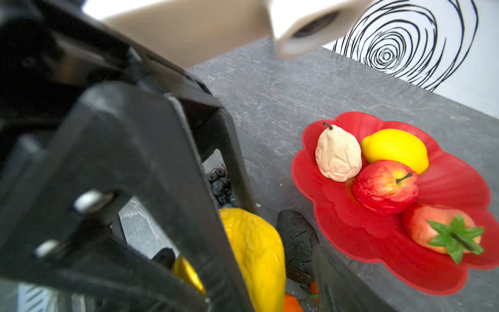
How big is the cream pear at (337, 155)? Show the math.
Real size: about 7.3 cm
Edge pixels: (327, 177), (349, 133)
Size in the image = sqrt((349 - 327)^2 + (177 - 133)^2) = 49 px
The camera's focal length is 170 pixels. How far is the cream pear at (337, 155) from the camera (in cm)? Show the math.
Depth = focal length * real size / size in the image = 170 * 7.3 / 49 = 25.3 cm
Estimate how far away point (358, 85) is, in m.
0.463
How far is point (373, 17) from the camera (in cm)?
50.1
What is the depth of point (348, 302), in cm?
6.4
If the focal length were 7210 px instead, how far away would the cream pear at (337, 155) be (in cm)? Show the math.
Depth = focal length * real size / size in the image = 7210 * 7.3 / 49 = 1074.1 cm
